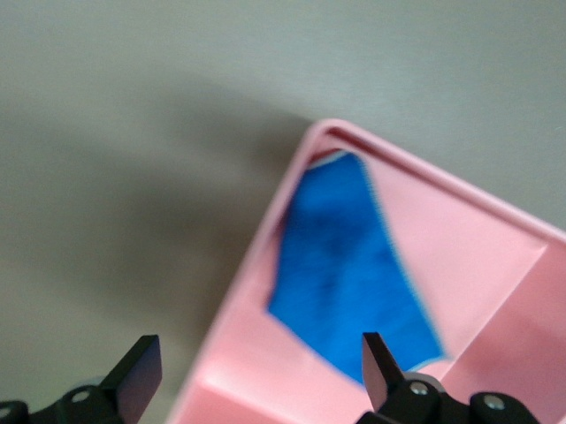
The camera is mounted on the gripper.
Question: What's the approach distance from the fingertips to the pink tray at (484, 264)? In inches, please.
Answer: 5.5 in more.

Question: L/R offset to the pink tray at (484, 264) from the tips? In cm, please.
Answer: 19.0 cm right.

